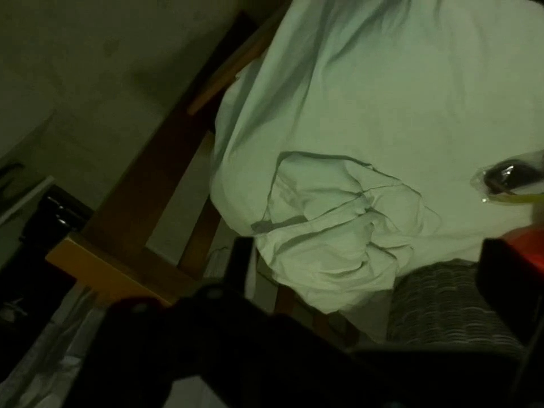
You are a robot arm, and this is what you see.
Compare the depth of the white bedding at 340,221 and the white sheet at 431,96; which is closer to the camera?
the white sheet

